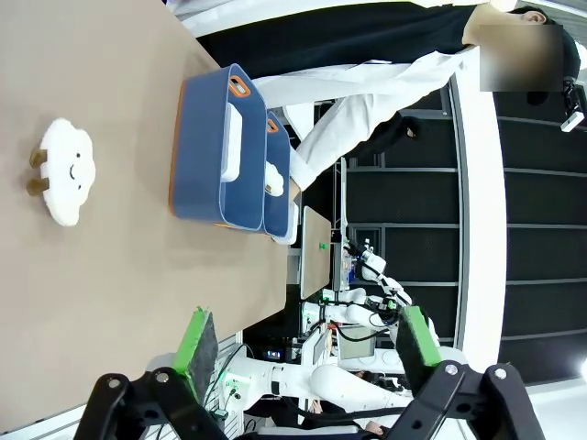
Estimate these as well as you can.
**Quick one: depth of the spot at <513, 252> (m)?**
3.468

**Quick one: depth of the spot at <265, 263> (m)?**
0.974

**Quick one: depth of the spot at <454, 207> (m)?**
3.686

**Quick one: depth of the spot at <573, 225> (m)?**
3.227

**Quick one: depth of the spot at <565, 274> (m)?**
3.238

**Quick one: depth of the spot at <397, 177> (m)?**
3.899

